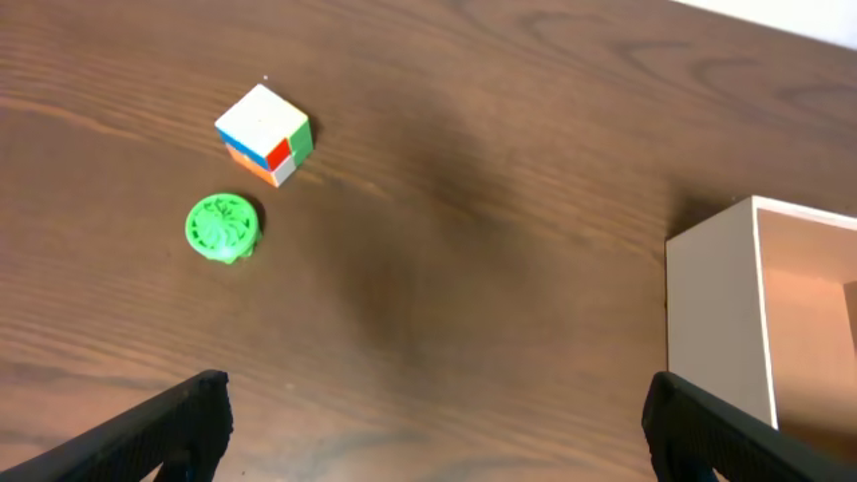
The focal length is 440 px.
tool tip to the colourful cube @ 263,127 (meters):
0.30
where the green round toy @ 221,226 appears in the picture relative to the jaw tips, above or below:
above
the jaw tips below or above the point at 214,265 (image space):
below
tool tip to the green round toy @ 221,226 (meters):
0.29
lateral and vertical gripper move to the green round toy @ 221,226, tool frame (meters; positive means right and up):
[-0.16, -0.06]
